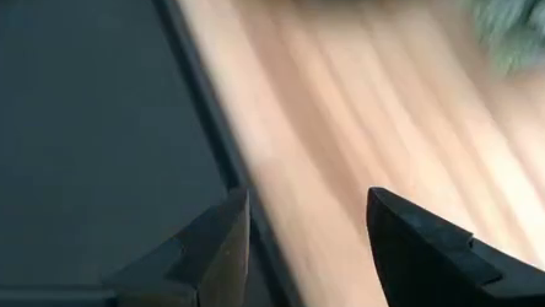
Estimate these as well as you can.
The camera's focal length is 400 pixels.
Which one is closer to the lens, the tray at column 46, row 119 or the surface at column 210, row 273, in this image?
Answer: It looks like the surface at column 210, row 273 is nearer.
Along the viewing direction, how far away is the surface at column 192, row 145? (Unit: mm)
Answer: I'd estimate 312 millimeters.
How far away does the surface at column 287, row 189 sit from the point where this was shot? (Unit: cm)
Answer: Roughly 30.1 centimeters from the viewpoint.
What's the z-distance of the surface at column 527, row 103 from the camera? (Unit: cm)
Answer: Estimated at 30.0 centimeters.
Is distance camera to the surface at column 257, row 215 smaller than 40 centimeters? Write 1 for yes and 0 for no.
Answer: 1
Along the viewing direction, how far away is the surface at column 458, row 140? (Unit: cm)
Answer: It's 29.9 centimeters away.
